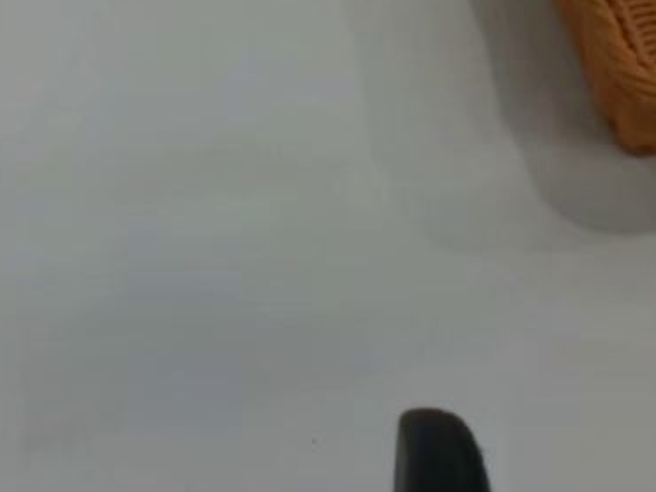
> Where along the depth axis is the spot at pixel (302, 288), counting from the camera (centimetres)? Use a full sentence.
The camera sees the spot at pixel (302, 288) at a depth of 46 centimetres.
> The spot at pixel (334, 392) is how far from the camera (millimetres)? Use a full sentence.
The distance between the lens and the spot at pixel (334, 392) is 441 millimetres.
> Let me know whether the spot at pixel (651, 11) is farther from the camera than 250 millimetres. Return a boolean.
true
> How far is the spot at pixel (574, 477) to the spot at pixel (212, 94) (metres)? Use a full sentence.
The spot at pixel (574, 477) and the spot at pixel (212, 94) sit about 0.23 metres from each other.
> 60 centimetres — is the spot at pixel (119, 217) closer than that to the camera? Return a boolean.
true
